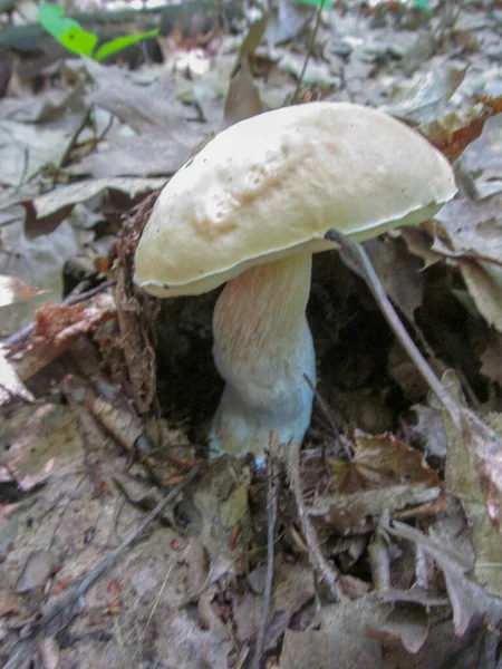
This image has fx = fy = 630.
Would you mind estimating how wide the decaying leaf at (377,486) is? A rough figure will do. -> around 3 centimetres
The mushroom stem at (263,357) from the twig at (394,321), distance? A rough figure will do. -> around 7 centimetres
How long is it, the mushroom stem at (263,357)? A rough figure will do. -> around 7 centimetres
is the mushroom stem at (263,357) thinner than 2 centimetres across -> no
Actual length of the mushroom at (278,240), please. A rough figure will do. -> around 10 centimetres
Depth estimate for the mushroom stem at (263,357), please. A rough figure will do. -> around 22 centimetres
